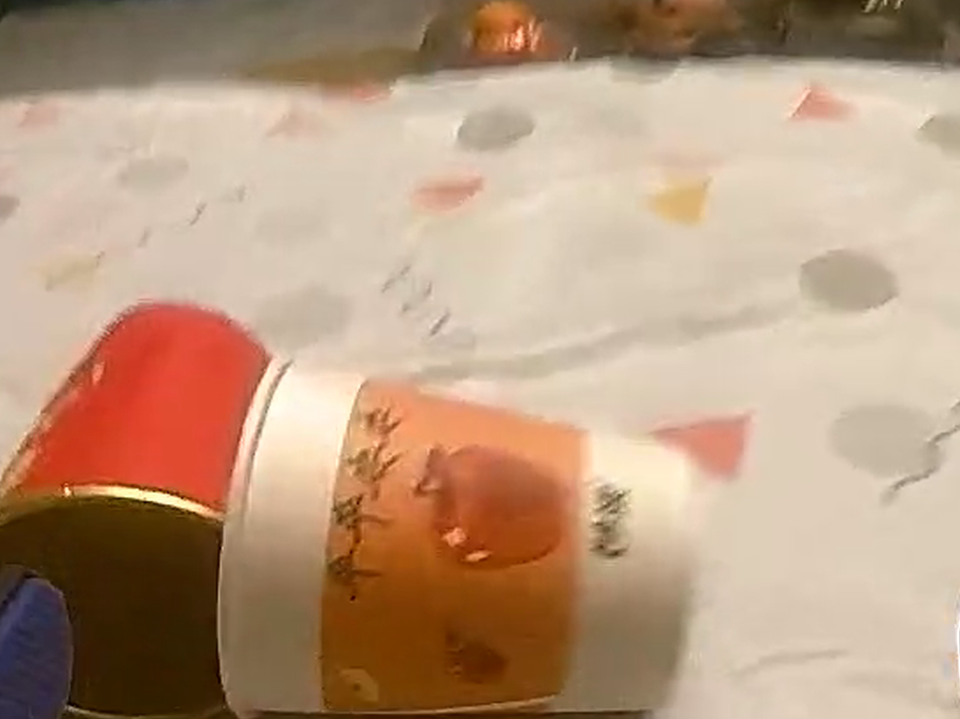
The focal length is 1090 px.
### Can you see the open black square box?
no

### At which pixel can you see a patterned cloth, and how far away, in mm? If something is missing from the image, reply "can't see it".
(521, 225), 385 millimetres

